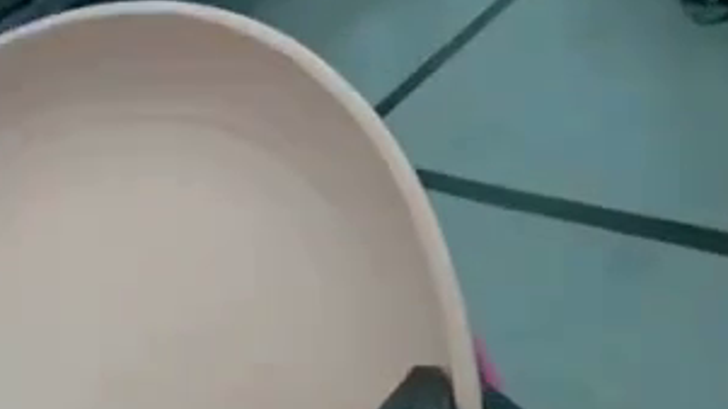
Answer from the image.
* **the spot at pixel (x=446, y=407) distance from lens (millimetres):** 89
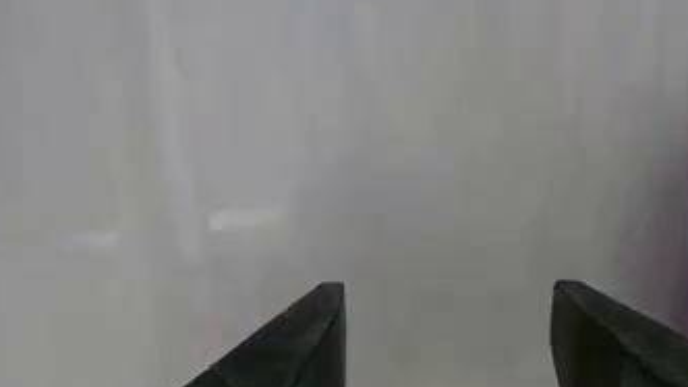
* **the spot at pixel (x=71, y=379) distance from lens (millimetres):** 183
